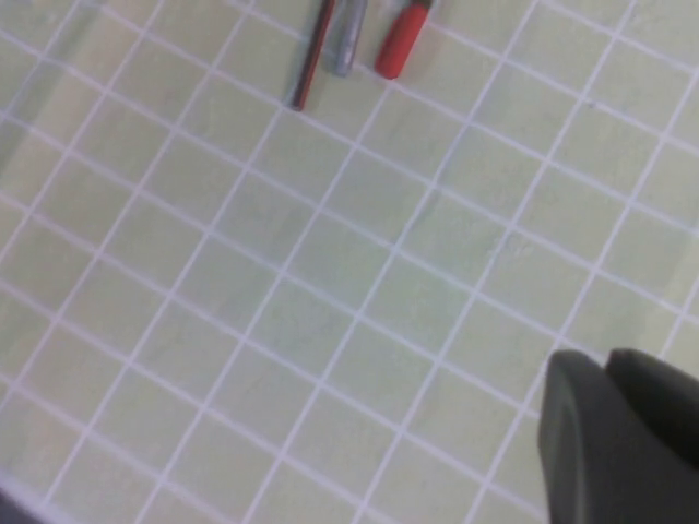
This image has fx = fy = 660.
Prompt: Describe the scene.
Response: A pale greenish surface with a grid of light lines fills most of the view. Three slim objects, one dark red, one grey and one bright red, lie side by side at the top edge. A dark, blurry shape juts in at the lower right, and a smaller dark patch shows at the lower left.

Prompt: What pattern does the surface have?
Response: It has a grid of squares that runs diagonally across the view.

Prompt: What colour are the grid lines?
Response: Pale white to lavender

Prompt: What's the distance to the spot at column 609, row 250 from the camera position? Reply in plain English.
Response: It's about 34.4 cm away.

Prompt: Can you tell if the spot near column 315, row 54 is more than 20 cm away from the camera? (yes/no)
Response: Yes

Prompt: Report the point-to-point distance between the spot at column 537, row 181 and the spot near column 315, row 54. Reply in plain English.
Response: They're about 14.1 cm apart.

